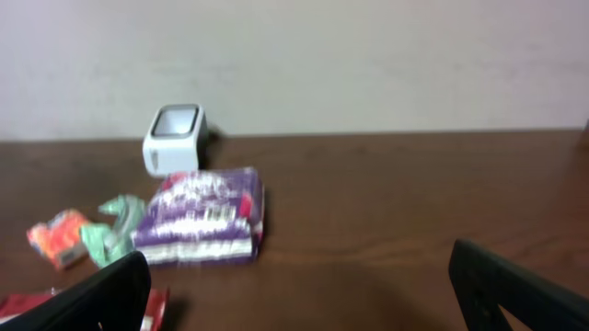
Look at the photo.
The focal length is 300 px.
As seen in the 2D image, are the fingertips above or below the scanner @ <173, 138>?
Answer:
Below
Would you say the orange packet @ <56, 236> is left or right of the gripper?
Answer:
Left
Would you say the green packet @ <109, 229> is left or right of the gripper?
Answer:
Left
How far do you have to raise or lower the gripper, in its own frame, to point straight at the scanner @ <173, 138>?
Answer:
Down 9.0 cm
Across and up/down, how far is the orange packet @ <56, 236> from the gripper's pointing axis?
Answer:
Left 26.4 cm; down 14.0 cm
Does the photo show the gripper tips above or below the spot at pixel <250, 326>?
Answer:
Above
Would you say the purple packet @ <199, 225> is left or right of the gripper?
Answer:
Left
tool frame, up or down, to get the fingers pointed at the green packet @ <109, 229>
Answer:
Down
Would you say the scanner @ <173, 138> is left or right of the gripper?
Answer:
Left
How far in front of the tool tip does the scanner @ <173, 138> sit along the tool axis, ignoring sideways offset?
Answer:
38.0 cm
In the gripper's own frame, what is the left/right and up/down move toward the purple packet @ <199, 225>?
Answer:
Left 9.5 cm; down 11.2 cm
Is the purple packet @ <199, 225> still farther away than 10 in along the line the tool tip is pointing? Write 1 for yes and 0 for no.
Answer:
0
